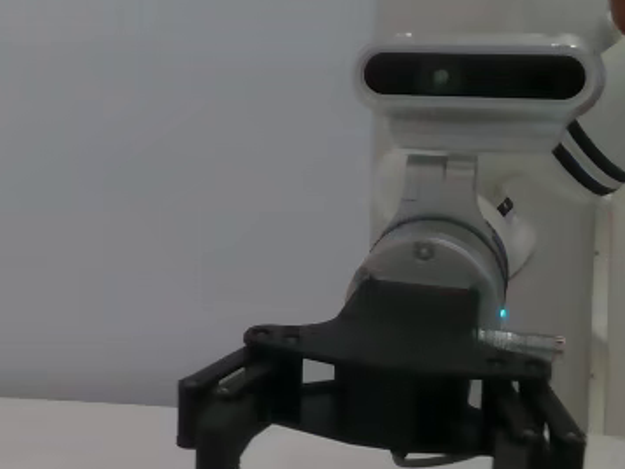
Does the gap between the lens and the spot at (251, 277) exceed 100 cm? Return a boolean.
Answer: False
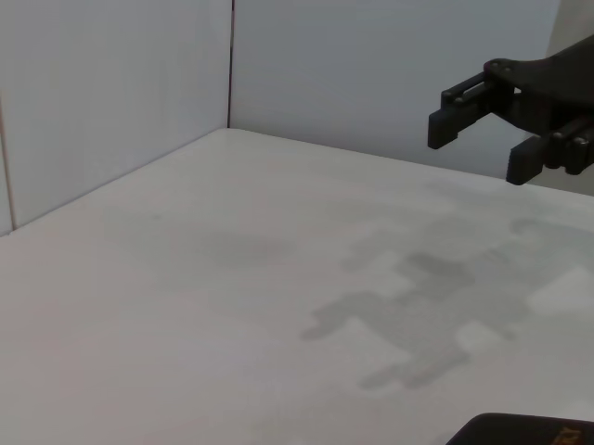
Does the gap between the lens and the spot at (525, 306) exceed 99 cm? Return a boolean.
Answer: False
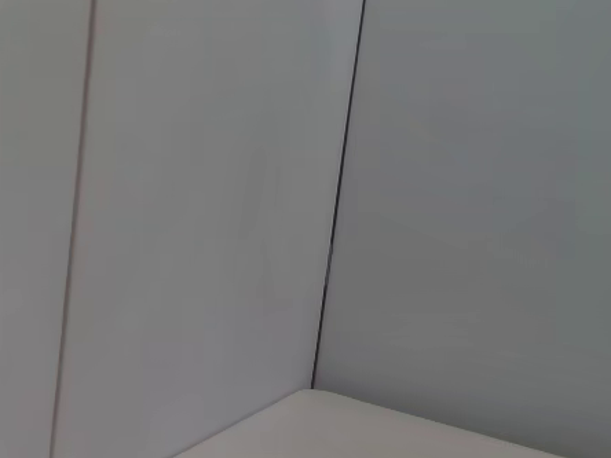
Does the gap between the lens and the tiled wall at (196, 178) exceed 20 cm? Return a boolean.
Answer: True
